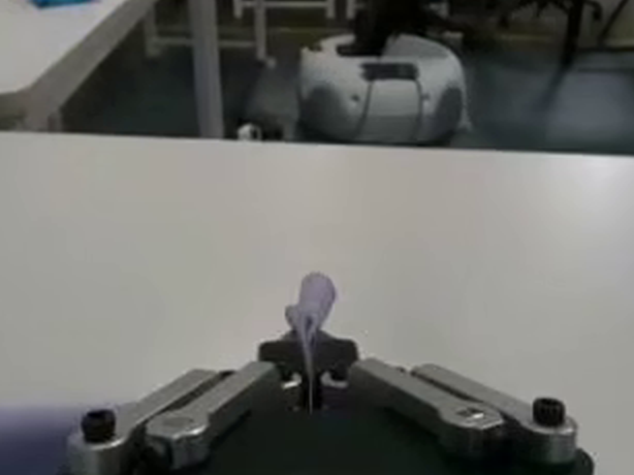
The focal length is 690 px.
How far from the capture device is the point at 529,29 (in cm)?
348.5

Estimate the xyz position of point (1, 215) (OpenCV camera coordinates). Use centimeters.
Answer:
(-21.5, -1.5, 46.7)

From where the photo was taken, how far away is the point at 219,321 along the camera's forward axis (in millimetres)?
376

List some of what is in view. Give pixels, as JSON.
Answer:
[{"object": "tuft", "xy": [312, 306]}]

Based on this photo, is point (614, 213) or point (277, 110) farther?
point (277, 110)

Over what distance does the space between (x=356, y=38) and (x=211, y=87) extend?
2.446ft

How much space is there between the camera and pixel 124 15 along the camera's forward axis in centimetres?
96.9

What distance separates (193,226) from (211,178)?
0.213 ft

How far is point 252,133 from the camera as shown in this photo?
216.2 cm

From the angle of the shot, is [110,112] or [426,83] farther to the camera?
[110,112]

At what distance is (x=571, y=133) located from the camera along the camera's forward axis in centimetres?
248.2

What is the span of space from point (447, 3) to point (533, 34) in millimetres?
485

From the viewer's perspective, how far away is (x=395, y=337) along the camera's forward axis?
0.36 metres

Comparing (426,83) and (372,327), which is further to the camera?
(426,83)

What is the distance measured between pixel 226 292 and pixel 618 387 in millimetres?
215

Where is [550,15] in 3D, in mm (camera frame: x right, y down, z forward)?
(1277, -1212, 3727)

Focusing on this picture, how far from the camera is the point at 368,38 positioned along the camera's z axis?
7.706 feet

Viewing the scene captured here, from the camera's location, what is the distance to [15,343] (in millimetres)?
360
